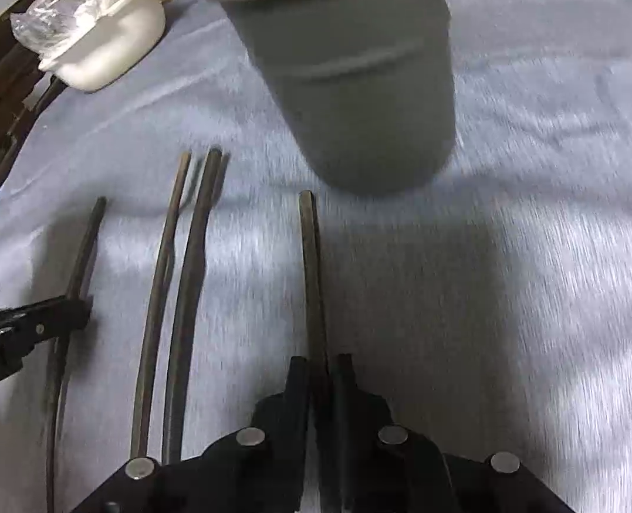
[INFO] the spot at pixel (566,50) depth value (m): 0.16
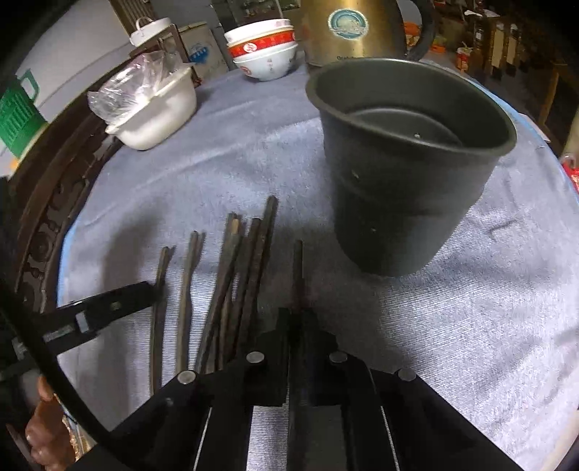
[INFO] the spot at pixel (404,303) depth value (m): 0.12
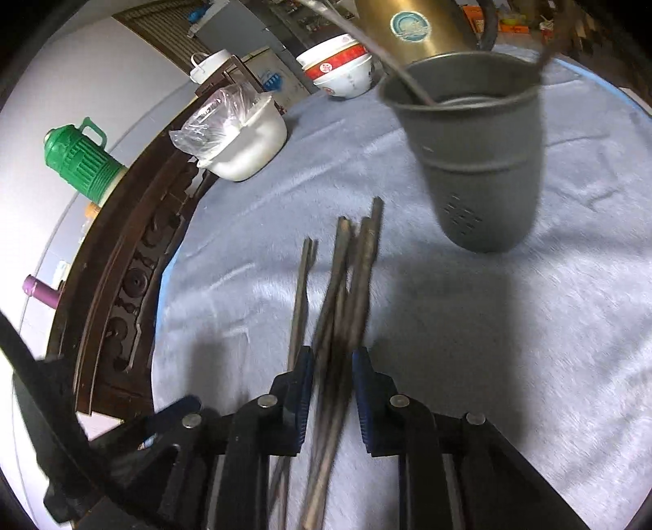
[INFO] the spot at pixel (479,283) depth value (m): 0.13
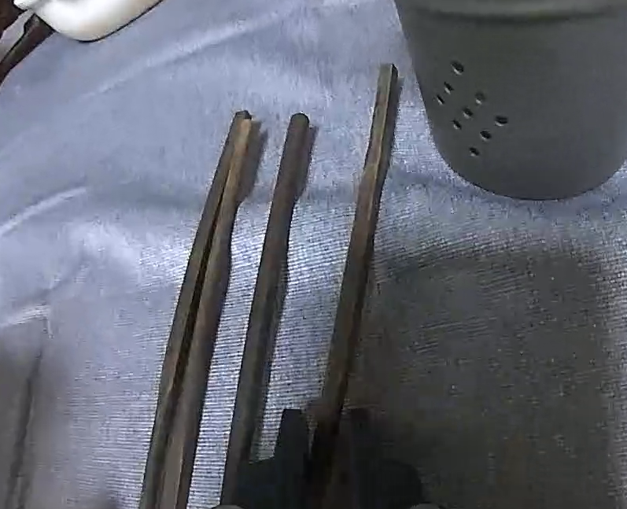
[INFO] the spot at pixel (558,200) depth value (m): 0.14
